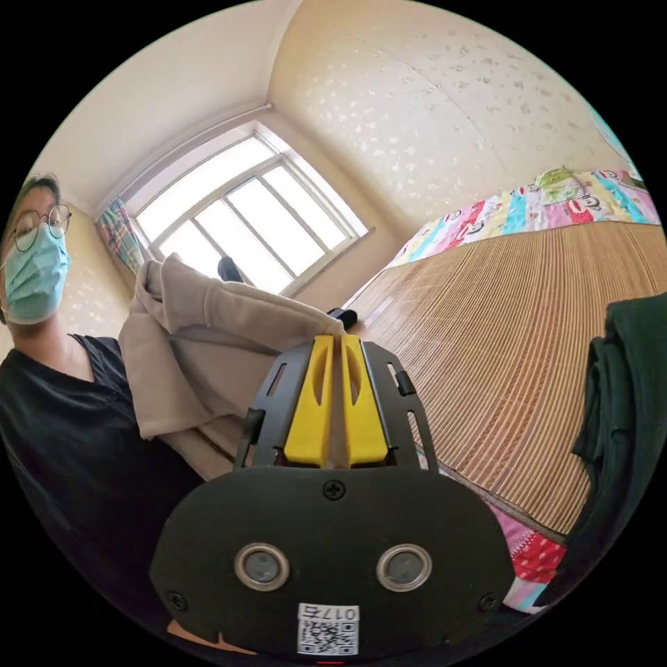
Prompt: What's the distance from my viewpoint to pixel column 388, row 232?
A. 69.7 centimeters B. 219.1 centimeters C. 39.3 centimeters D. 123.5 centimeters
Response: B

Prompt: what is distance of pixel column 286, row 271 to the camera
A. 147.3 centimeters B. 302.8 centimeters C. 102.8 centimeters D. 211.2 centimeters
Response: D

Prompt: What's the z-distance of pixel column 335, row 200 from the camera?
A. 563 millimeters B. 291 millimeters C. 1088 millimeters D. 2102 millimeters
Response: D

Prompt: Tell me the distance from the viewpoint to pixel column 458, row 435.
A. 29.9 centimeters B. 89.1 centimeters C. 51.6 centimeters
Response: A

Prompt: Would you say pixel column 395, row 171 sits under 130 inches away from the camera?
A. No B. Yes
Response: B

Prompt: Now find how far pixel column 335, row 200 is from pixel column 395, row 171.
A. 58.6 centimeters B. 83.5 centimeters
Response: B

